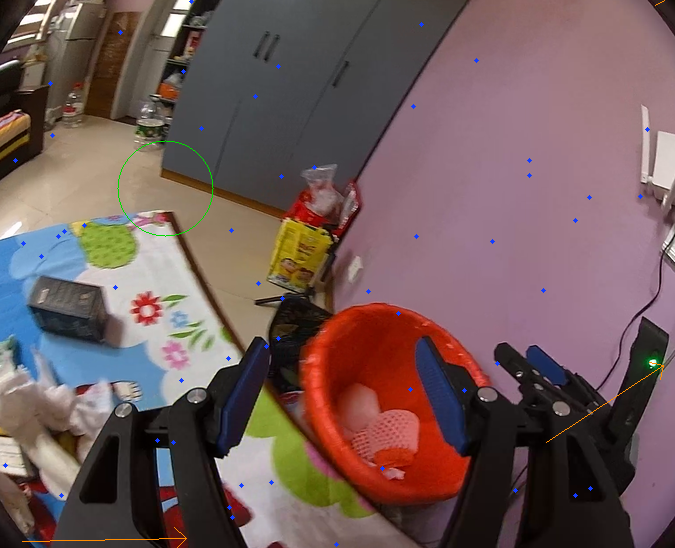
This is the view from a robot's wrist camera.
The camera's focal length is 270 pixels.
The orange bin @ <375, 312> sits 14in from the camera.
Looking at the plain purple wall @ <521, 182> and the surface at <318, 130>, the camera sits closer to the plain purple wall @ <521, 182>.
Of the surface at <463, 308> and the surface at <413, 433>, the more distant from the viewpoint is the surface at <463, 308>.
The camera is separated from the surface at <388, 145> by 50in.
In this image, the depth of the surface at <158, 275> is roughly 11in.
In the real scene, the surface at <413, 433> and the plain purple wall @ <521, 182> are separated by 20in, point to point.
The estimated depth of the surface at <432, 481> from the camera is 11in.
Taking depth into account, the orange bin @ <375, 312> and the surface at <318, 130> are 52in apart.
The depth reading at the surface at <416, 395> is 16in.
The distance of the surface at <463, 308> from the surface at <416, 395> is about 8in.
